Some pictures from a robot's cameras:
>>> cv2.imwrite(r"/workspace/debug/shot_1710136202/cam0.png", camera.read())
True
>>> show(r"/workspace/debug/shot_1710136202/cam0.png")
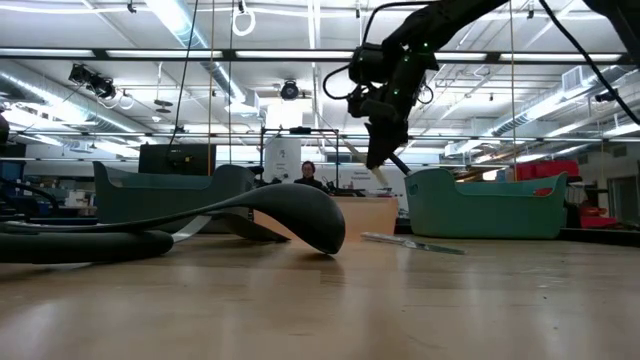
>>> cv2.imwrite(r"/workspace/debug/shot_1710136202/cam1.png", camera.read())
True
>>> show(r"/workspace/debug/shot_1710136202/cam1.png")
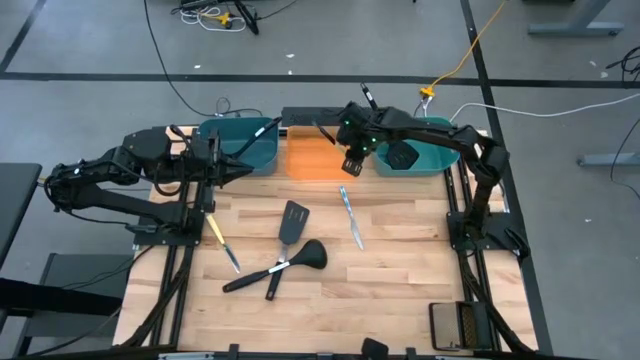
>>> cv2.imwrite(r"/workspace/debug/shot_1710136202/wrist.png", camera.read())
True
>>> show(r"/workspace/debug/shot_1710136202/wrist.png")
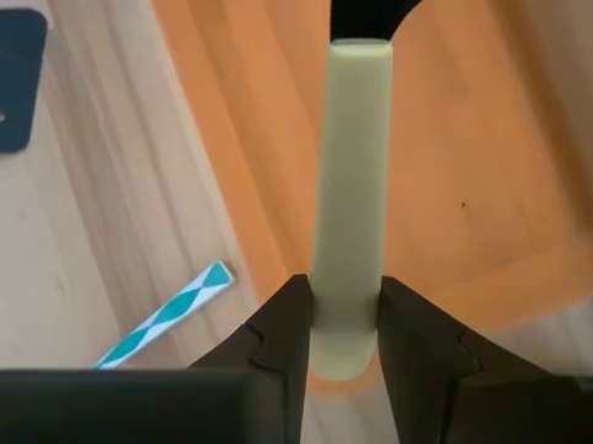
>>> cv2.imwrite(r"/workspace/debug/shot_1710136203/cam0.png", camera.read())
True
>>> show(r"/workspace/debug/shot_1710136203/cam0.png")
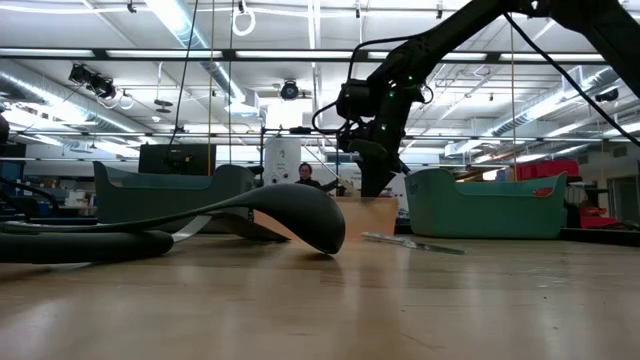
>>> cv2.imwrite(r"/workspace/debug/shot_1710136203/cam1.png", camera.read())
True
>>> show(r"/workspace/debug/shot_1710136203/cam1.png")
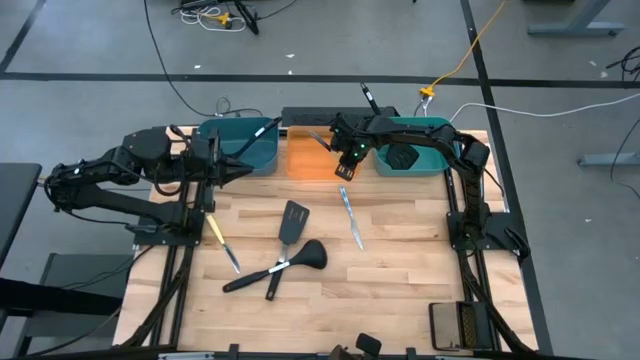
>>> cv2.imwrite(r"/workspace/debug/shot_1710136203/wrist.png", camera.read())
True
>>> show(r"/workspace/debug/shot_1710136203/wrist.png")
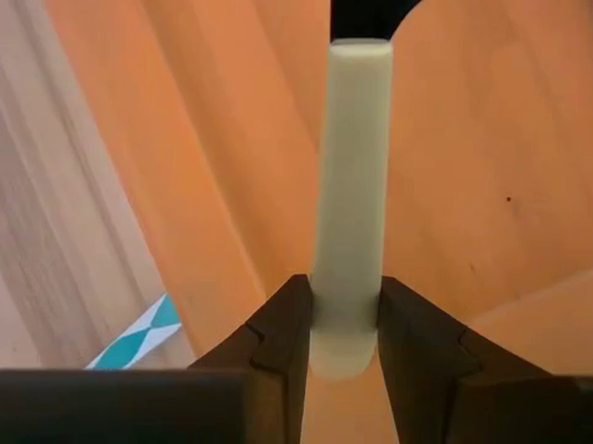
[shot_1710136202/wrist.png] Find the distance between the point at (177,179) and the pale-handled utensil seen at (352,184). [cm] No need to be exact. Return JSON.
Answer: {"result_cm": 17}
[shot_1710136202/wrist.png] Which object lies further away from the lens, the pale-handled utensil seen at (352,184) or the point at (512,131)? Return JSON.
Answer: {"result": "point at (512,131)"}
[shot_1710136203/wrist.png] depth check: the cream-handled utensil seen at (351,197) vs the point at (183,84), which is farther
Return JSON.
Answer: {"result": "point at (183,84)"}
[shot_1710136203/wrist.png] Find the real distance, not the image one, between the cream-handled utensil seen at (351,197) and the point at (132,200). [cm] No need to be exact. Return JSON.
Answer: {"result_cm": 11}
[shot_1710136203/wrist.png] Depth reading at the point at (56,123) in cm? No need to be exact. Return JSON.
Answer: {"result_cm": 17}
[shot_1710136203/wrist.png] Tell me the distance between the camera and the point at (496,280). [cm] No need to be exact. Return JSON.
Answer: {"result_cm": 16}
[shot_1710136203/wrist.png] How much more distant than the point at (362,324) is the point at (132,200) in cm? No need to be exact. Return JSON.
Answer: {"result_cm": 7}
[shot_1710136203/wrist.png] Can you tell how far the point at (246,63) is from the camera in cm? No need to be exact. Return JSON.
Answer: {"result_cm": 16}
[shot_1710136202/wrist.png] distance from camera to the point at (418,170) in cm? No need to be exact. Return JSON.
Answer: {"result_cm": 23}
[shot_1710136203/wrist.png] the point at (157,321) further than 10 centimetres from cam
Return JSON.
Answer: {"result": true}
